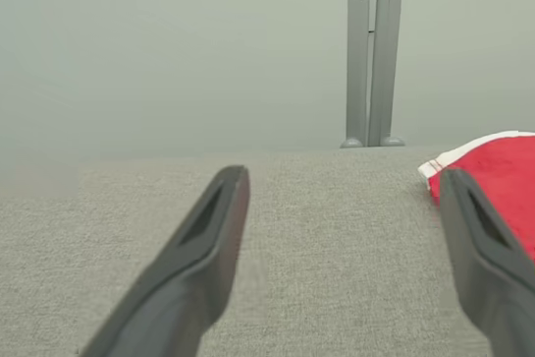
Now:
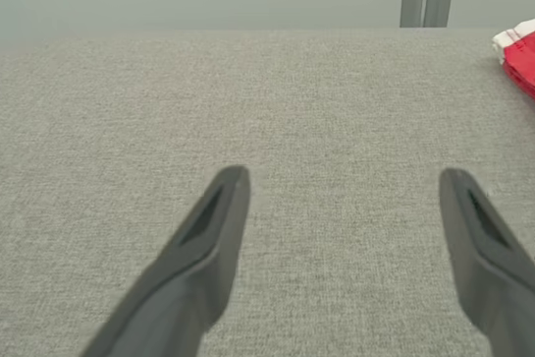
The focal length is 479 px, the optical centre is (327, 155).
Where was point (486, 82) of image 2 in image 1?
[414, 209]
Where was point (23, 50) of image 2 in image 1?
out of view
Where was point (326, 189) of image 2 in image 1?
[259, 337]
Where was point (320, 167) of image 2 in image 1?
[254, 313]
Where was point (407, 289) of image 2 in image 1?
out of view
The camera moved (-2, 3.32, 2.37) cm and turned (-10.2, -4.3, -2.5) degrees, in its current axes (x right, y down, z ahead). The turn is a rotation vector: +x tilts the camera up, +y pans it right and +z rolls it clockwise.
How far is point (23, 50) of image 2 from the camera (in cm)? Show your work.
Match in image 1: out of view, so can't triangulate
Estimated depth ≈ 43.9 cm
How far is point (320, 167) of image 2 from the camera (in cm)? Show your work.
Match in image 1: (254, 313)
Lens distortion: small
Corrected for the turn = (254, 313) rotated by (10.2, 4.3, 2.5) degrees = (288, 219)
Shift in y = 219 - 167 = 52 px
Pixels from centre = 219 - 155 = 64 px
Depth = (focal length · move down - pixels from centre · move ahead) / shift = (479 · 3.32 - 64 · 2.37) / 52 = (1590.28 - 151.68) / 52 = 1438.6 / 52 = 27.7 cm
